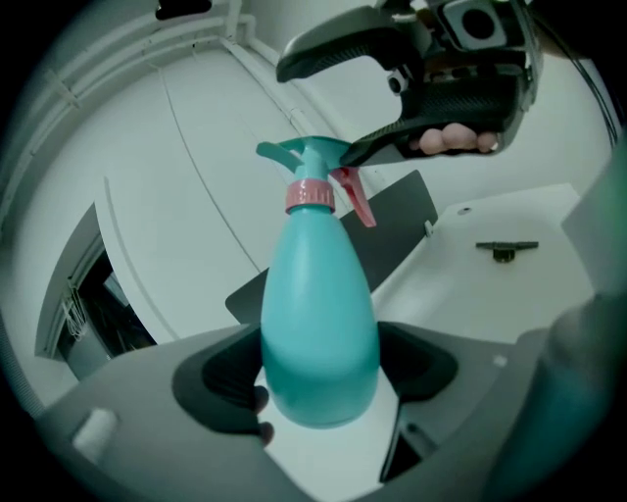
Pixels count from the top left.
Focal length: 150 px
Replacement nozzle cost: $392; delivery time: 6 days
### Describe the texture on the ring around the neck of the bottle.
Vertical ridges

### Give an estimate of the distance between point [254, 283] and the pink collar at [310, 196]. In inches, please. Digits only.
11.2

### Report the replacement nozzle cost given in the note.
$392

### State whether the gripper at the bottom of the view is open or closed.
The gripper is partly open, with its two dark jaws on either side of an object.

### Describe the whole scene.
A teal spray bottle with a pink neck ring and trigger sits between the dark jaws of a gripper, seen through a fisheye lens. Above it, a hand holds another black gripper device near the spray head. The background shows white walls, pipes along the ceiling and a white surface with a small dark object on it.

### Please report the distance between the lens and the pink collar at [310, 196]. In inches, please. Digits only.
3.8

